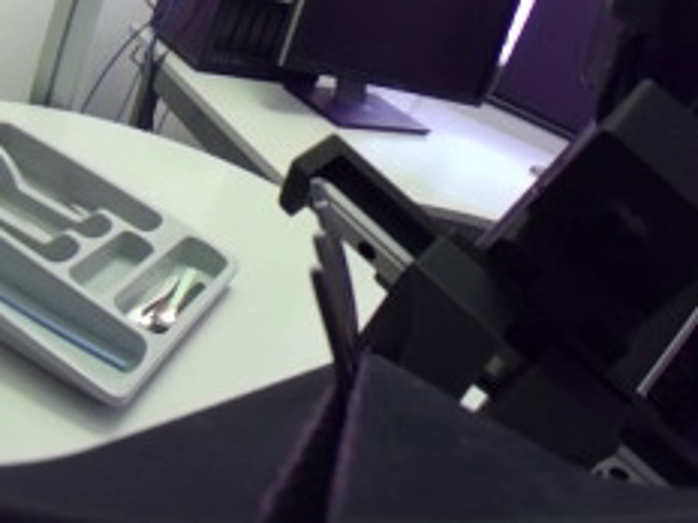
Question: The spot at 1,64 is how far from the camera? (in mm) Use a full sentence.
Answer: The distance between the camera and the spot at 1,64 comes out to 1184 millimetres.

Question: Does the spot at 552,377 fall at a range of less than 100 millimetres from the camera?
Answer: Nope.

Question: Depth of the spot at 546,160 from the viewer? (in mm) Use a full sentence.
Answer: The spot at 546,160 sits 2030 millimetres from the camera.

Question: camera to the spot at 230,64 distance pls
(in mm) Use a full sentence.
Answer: The scene depth at the spot at 230,64 is 1442 millimetres.

